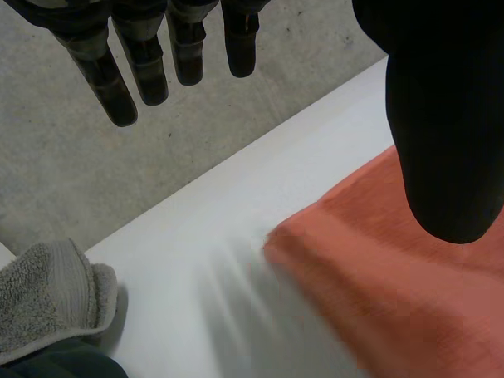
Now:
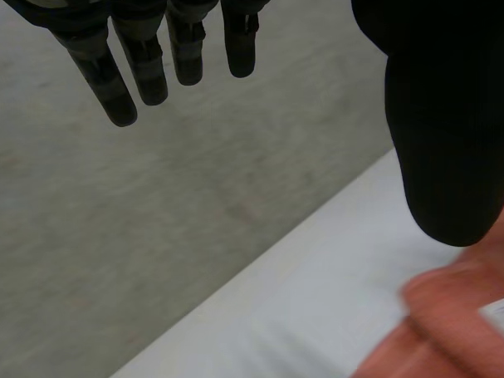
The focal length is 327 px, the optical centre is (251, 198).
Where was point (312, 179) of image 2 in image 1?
[352, 43]
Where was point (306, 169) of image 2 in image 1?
[347, 30]
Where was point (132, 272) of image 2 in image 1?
[164, 118]
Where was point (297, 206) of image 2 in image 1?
[332, 71]
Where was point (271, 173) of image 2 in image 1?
[309, 30]
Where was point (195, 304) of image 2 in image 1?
[222, 158]
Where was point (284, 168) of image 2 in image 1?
[324, 26]
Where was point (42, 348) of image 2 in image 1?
[83, 179]
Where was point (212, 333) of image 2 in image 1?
[241, 173]
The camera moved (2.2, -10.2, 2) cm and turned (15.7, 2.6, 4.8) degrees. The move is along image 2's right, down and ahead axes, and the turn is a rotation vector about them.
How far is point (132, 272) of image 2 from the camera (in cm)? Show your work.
Same point in image 1: (164, 118)
Lens distortion: small
With the camera's turn undone = (164, 118) rotated by (-15.7, -2.6, -4.8) degrees = (148, 217)
Shift in y = 217 - 272 = -55 px
Pixels from centre = 217 - 198 = 19 px
Depth = (focal length · move down - pixels from centre · move ahead) / shift = (327 · (-10.2) - 19 · 2) / (-55) = (-3335.4 - 38) / (-55) = -3373.4 / (-55) = 61.3 cm
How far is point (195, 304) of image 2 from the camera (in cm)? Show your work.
Same point in image 1: (222, 158)
Lens distortion: small
With the camera's turn undone = (222, 158) rotated by (-15.7, -2.6, -4.8) degrees = (207, 251)
Shift in y = 251 - 304 = -53 px
Pixels from centre = 251 - 198 = 53 px
Depth = (focal length · move down - pixels from centre · move ahead) / shift = (327 · (-10.2) - 53 · 2) / (-53) = (-3335.4 - 106) / (-53) = -3441.4 / (-53) = 64.9 cm
